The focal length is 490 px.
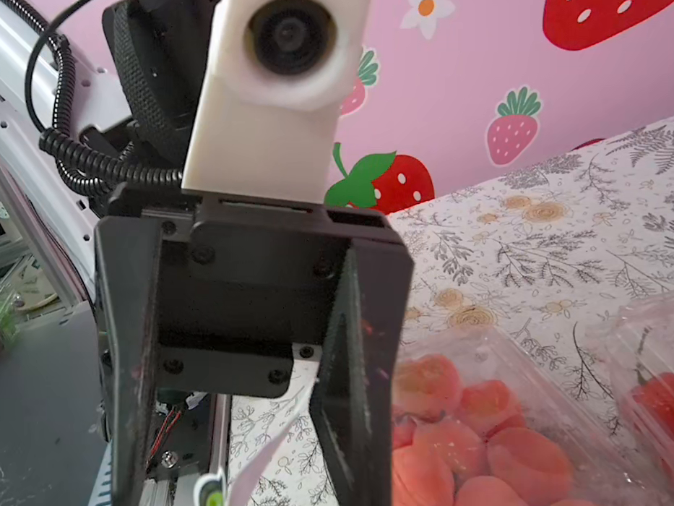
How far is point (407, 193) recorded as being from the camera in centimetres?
77.0

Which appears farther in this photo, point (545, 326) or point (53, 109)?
point (545, 326)

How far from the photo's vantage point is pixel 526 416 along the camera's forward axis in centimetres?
35.8

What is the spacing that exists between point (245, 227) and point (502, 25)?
2.111ft

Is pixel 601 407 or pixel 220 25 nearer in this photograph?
pixel 220 25

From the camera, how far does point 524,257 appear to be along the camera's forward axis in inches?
21.69

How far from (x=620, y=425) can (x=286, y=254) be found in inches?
12.24

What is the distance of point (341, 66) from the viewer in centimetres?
13.2

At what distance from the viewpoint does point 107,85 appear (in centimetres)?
29.1

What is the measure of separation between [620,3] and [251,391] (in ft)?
2.395

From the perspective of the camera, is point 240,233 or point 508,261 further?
point 508,261

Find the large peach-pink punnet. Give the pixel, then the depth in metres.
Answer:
(507,490), 0.296 metres

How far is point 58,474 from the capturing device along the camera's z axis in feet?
1.402

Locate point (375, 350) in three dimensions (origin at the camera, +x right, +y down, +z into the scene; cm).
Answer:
(0.9, 2.4, 13.1)

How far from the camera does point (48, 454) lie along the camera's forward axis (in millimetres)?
454

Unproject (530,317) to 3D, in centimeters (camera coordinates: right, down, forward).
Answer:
(16.1, 5.5, 47.3)

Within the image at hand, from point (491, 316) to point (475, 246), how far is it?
0.121 m

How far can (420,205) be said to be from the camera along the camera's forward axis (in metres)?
0.704
